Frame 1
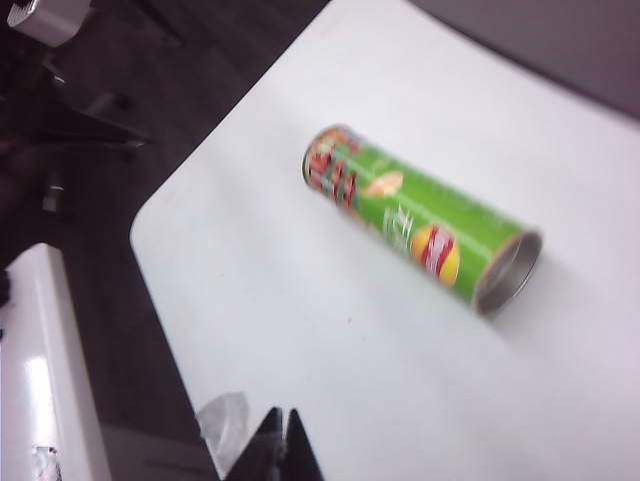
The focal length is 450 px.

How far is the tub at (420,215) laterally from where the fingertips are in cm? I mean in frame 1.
Right 7.3 cm

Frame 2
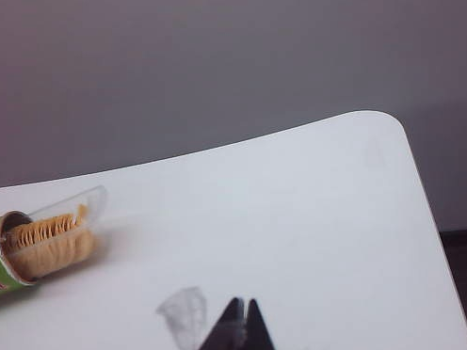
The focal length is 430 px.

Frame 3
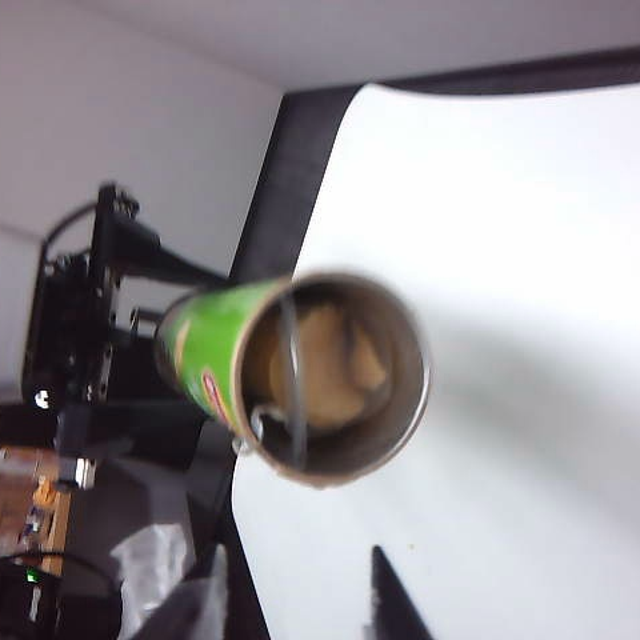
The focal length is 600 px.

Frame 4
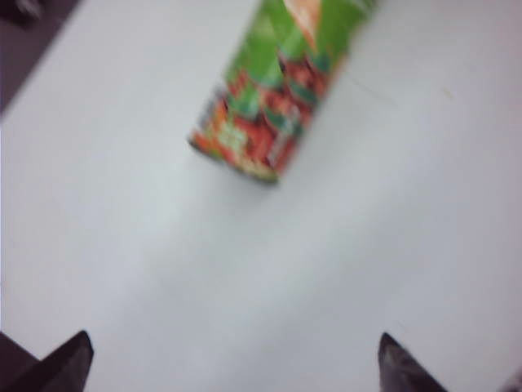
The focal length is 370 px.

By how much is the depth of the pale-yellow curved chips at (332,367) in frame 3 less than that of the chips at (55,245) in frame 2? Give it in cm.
15.6 cm

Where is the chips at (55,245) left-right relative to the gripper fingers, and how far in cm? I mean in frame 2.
Left 18.9 cm

